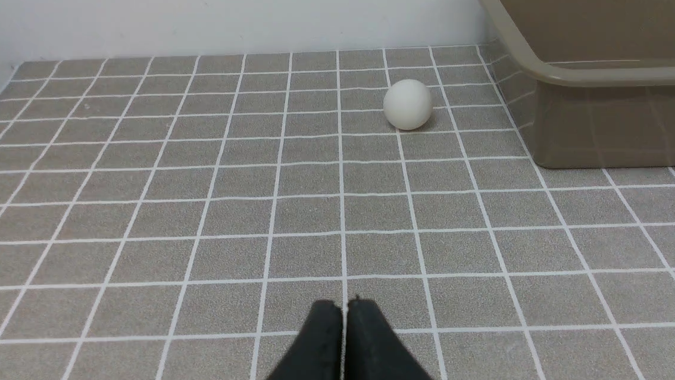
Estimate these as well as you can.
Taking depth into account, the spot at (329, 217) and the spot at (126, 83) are 0.272 metres apart.
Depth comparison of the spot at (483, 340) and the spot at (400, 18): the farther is the spot at (400, 18).
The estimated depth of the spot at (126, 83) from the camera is 0.508 metres.
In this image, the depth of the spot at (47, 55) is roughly 0.548 metres.
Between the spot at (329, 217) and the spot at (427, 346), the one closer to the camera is the spot at (427, 346).
